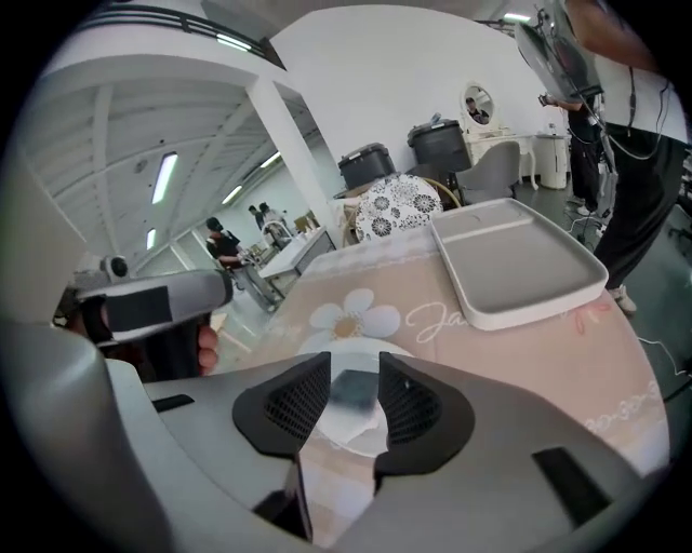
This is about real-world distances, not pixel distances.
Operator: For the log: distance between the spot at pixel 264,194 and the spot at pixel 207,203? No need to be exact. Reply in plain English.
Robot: The segment joining the spot at pixel 264,194 and the spot at pixel 207,203 has a length of 1.73 m.
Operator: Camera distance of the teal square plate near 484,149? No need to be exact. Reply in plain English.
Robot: I don't see a teal square plate.
